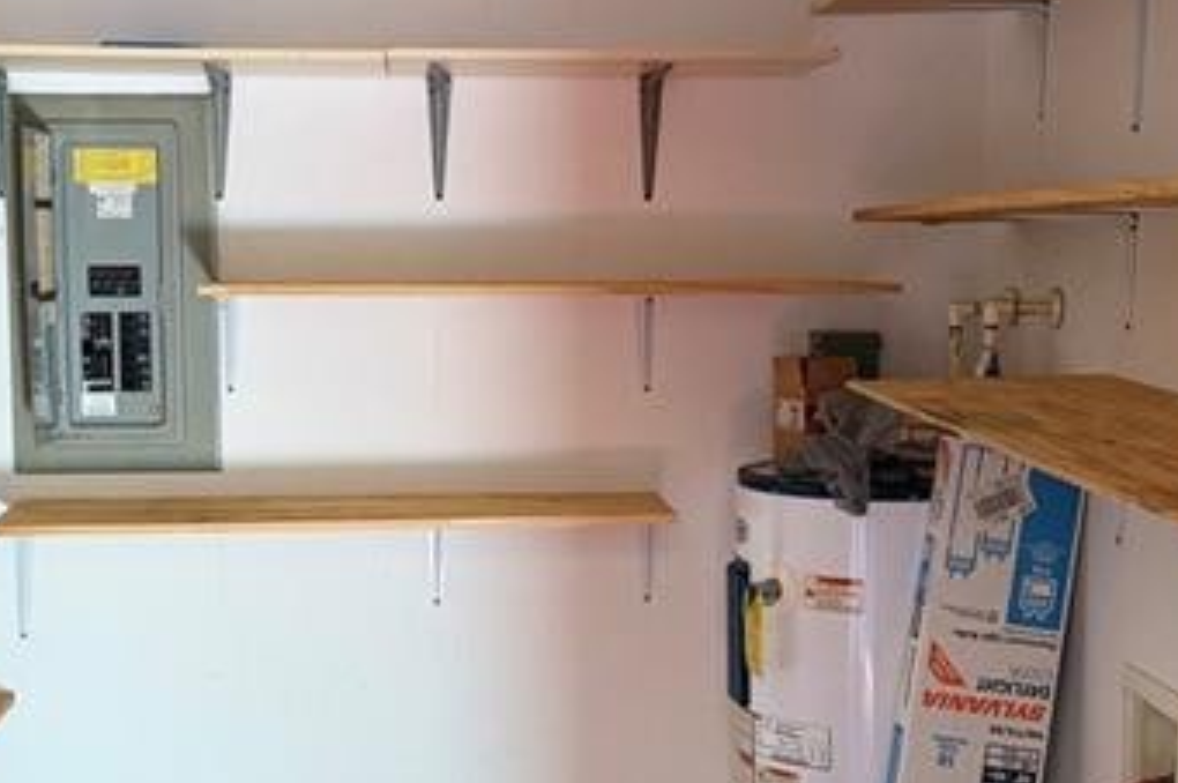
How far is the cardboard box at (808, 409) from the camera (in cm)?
301.0
